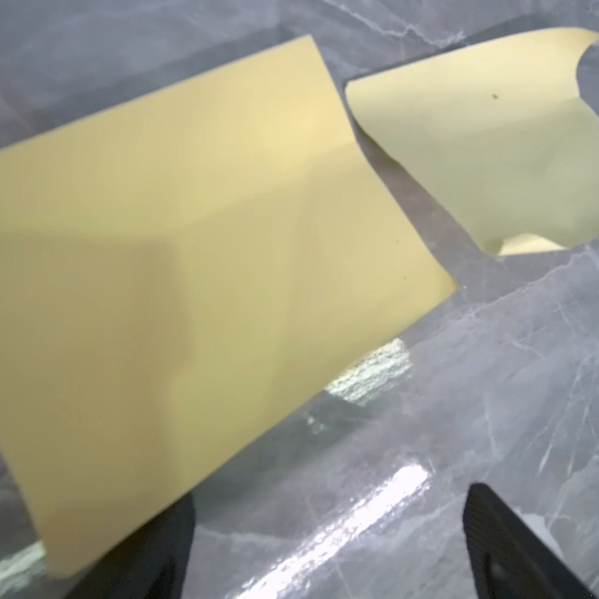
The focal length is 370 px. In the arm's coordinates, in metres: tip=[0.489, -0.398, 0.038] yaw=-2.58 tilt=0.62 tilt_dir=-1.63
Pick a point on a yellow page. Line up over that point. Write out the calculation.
Yellow page: at (481, 116)
Going straight down, the gripper lands at: (310, 477)
Offset right in the image ≈ 0.060 m
Offset up in the image ≈ 0.109 m
Image right, in the arm's axes = (cos(yaw), sin(yaw)) = (cos(-2.58), sin(-2.58)) = (-0.846, -0.533)
Image up, in the arm's axes = (-sin(yaw), cos(yaw)) = (0.533, -0.846)
Move = offset right × image right + offset up × image up = 0.060 × (-0.846, -0.533) + 0.109 × (0.533, -0.846) = (0.007, -0.124) m
New position = tip + move = (0.489, -0.398) + (0.007, -0.124) = (0.496, -0.522) m
Length of the move = √(0.007² + (-0.124)²) = 0.124 m
Lined up before the move (within 0.02 m)? 0.124 ≥ 0.02, so no
